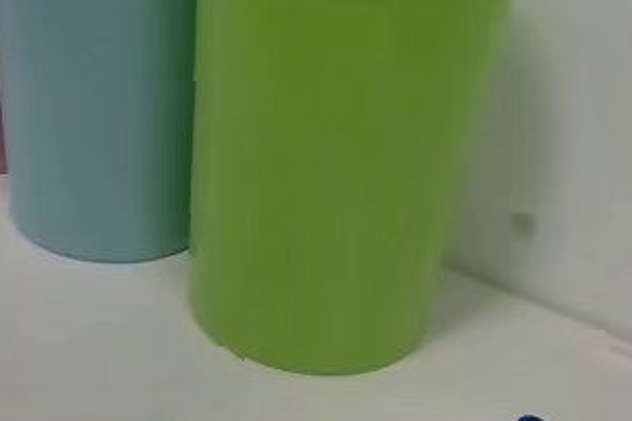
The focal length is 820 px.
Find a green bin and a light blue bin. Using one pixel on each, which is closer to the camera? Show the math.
Green bin: at (334, 123), depth ≈ 37.8 cm
Light blue bin: at (92, 3), depth ≈ 45.0 cm
Compare the depths: 37.8 < 45.0
Closer: green bin
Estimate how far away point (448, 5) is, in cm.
34.9
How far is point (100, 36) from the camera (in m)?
0.460
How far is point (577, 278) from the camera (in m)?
0.504
